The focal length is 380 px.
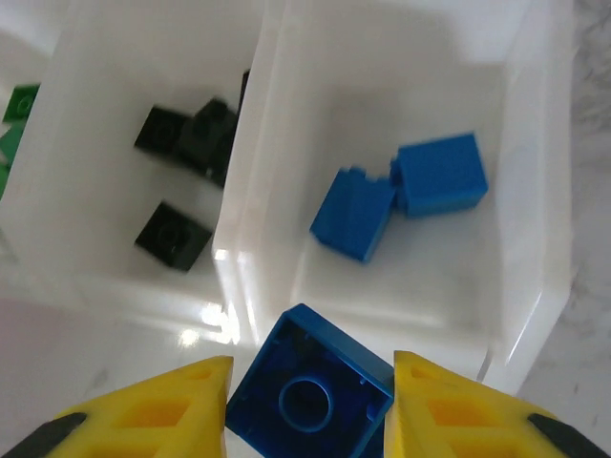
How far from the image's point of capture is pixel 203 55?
239mm

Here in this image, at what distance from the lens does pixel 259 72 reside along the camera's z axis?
17.1cm

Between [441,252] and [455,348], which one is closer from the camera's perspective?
[455,348]

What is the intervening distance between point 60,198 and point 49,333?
0.111 meters

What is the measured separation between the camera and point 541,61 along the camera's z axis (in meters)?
0.150

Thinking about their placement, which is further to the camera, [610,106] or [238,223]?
[610,106]

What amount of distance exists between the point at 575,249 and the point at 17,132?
1.170ft

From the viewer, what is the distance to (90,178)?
0.216 metres

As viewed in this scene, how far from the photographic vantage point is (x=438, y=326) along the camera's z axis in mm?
200

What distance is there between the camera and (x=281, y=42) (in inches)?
6.77

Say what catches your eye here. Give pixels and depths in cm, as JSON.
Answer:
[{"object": "blue brick", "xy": [310, 395], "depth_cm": 9.7}]

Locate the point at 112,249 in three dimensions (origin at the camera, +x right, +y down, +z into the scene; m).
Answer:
(-0.123, 0.011, 0.239)

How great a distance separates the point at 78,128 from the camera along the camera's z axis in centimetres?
20.4

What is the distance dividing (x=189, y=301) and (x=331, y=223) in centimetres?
8.1

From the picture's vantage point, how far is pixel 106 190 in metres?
0.230

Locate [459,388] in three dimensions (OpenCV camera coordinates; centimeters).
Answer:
(3.0, 3.1, 7.3)

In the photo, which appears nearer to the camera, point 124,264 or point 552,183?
point 552,183

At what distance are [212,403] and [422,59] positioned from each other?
20.8 centimetres
